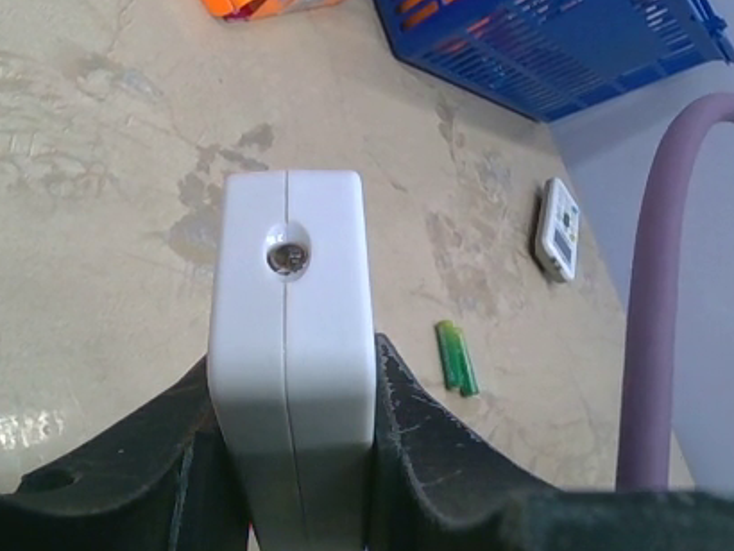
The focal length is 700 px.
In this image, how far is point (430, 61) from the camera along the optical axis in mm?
566

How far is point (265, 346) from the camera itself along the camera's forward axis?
0.280ft

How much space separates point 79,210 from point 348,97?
0.804 feet

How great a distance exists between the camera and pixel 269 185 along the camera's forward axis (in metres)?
0.096

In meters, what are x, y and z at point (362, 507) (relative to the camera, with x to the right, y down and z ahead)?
(-0.001, 0.037, 0.113)

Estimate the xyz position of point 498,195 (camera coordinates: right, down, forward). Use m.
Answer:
(0.116, -0.071, 0.616)

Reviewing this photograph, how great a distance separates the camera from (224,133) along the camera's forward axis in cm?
34.9

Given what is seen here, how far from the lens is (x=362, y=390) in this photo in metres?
0.088

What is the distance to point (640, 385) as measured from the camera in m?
0.112

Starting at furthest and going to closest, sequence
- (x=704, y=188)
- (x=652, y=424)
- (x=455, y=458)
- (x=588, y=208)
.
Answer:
(x=588, y=208) > (x=704, y=188) > (x=652, y=424) > (x=455, y=458)

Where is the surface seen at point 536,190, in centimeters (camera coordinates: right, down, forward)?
(17.1, -8.6, 70.6)

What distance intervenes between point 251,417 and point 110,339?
0.604 feet

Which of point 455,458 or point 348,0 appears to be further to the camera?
point 348,0

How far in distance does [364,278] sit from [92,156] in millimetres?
223

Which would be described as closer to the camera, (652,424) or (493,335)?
(652,424)

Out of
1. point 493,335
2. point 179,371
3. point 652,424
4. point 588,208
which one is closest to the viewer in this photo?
point 652,424

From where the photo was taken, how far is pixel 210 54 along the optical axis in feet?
1.189

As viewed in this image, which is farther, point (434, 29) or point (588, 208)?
point (588, 208)

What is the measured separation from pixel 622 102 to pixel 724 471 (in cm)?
42.7

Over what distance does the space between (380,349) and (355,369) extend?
4.5cm

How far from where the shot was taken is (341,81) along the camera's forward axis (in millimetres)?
465

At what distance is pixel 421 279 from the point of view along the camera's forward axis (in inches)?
17.78

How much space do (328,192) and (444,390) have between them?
0.345 m
